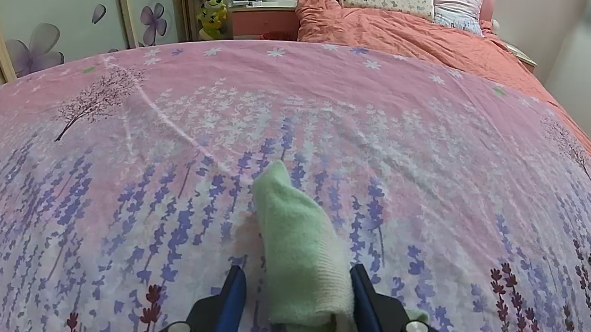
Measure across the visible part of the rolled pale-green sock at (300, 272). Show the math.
True size ~ 3.1 cm
Edges: (265, 279), (349, 264)
Size in the image = sqrt((349 - 265)**2 + (279 - 264)**2) = 85 px
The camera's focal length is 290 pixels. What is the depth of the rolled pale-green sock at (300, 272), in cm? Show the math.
Depth = focal length * true size / size in the image = 290 * 3.1 / 85 = 10.6 cm
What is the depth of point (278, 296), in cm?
10.2
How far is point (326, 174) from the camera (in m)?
0.172
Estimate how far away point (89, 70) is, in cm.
28.3
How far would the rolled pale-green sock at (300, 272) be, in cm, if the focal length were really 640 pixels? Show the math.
Depth = focal length * true size / size in the image = 640 * 3.1 / 85 = 23.3 cm
